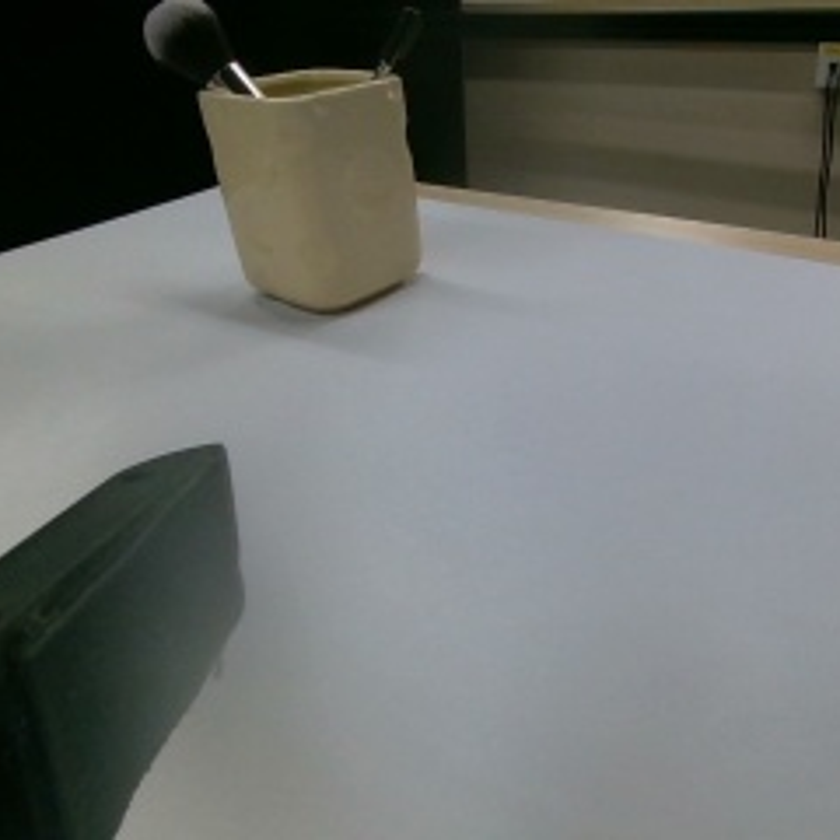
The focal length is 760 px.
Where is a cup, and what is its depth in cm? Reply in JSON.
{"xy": [313, 169], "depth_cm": 35.8}
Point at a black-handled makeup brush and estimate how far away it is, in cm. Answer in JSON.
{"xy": [197, 57], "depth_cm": 36.5}
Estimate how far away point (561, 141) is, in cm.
166.1
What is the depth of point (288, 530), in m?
0.25
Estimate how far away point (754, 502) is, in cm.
25.3
